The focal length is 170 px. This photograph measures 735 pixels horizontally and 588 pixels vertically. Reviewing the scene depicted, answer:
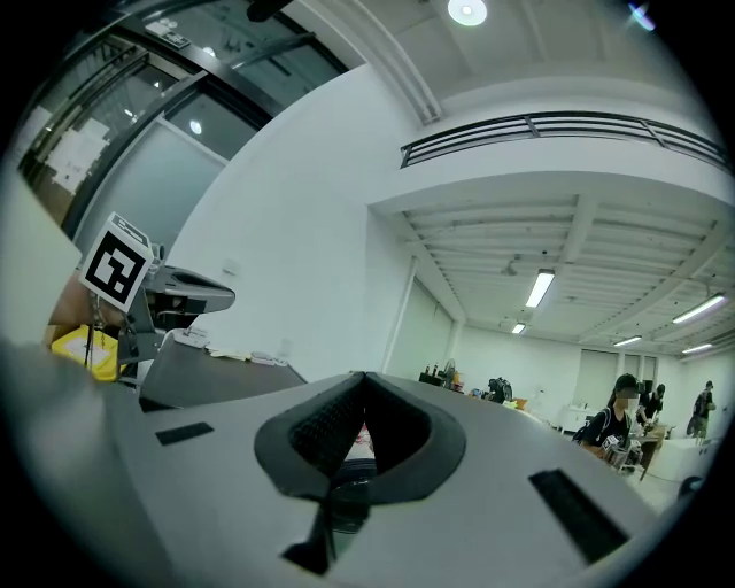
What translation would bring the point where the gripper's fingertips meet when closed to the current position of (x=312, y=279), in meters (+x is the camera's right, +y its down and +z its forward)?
(-0.424, -0.145, 1.254)

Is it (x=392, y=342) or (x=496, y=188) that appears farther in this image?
(x=392, y=342)

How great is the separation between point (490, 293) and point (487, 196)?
2.651 m

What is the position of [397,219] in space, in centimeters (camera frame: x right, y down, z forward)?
(38.3, -86.3, 199.2)

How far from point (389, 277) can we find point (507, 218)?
1.499m

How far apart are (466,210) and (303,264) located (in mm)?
1722

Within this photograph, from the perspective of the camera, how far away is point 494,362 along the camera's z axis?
14.036ft

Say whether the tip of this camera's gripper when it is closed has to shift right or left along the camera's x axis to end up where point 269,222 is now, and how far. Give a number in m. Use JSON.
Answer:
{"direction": "left", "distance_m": 0.656}

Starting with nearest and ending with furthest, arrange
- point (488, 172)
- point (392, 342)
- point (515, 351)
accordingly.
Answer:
1. point (488, 172)
2. point (392, 342)
3. point (515, 351)

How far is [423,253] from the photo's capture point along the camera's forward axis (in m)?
2.575

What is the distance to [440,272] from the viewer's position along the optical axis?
306.2cm

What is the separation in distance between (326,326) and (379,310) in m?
0.764

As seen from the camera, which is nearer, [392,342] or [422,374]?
[392,342]

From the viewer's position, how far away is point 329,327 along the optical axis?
1528mm

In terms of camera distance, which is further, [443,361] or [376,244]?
[443,361]

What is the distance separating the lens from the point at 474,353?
4.717m

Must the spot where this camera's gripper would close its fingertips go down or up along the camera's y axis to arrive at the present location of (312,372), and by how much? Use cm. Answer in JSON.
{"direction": "down", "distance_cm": 67.8}

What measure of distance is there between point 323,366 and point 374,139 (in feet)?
8.515

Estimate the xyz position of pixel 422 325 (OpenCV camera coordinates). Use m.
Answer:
(1.136, 0.707, 3.397)

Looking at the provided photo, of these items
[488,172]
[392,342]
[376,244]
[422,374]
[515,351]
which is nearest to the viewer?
[488,172]

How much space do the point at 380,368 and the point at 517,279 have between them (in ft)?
8.453

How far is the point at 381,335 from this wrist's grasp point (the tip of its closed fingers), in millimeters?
2117

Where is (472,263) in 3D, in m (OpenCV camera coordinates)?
(1.677, -0.434, 2.465)

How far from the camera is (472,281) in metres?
3.002

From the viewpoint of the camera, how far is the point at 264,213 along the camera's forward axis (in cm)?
101.3

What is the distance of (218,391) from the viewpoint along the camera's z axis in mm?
362

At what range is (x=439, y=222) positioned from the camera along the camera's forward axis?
6.421 feet
